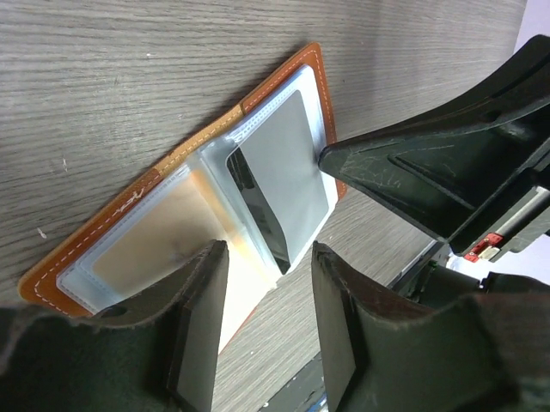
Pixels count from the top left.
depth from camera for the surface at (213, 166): The camera depth at the surface at (213, 166) is 13.7 cm.
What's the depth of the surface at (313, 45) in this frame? By my estimate, the surface at (313, 45) is 16.3 cm from the camera.
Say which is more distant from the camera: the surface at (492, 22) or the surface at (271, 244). Of the pair the surface at (492, 22) and the surface at (271, 244), the one farther out is the surface at (492, 22).
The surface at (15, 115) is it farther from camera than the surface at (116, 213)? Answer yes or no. no
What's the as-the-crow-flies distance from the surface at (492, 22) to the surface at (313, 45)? The surface at (492, 22) and the surface at (313, 45) are 34.2 cm apart.
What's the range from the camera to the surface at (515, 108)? The camera is separated from the surface at (515, 108) by 14.0 cm.
